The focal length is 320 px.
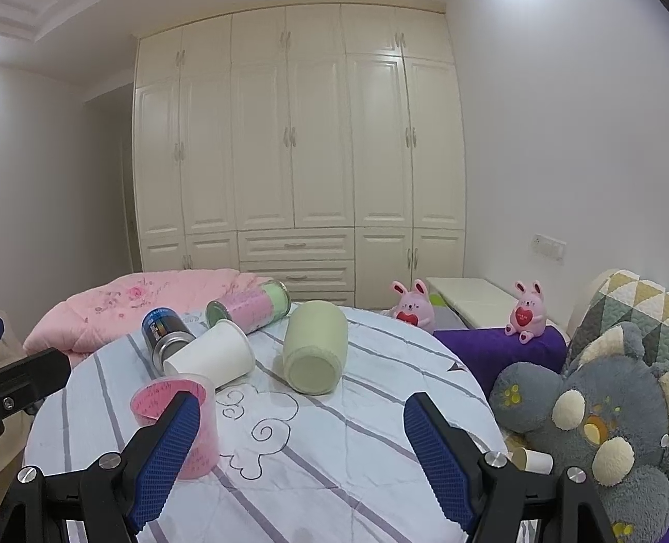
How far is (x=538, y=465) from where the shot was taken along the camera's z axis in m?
0.472

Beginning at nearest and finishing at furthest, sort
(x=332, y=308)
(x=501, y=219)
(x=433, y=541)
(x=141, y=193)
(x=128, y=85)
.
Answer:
(x=433, y=541) < (x=332, y=308) < (x=501, y=219) < (x=141, y=193) < (x=128, y=85)

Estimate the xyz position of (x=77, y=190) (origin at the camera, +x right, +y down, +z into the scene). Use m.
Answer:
(-2.399, -0.884, 2.250)

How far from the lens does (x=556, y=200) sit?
107.5 centimetres

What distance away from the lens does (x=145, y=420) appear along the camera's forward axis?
16.8 centimetres

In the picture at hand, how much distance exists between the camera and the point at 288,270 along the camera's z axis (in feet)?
6.985

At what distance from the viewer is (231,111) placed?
1.885 metres

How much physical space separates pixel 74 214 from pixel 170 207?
1281 mm

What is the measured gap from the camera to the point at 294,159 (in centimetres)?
198.1

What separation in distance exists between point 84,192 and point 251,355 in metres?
3.211

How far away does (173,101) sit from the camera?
184.4 centimetres

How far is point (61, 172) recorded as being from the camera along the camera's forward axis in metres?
1.990

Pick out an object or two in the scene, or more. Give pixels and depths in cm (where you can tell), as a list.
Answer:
- pink cup [204,443]: 19.7 cm
- grey plush toy [600,425]
- pale green cup [314,355]: 30.6 cm

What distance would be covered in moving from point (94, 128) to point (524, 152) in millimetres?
3667

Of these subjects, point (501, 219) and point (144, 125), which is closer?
point (501, 219)

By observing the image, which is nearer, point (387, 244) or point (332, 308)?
point (332, 308)

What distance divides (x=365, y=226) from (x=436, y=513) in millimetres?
1978

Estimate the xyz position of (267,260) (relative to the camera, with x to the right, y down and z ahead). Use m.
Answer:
(-0.445, -0.078, 2.111)
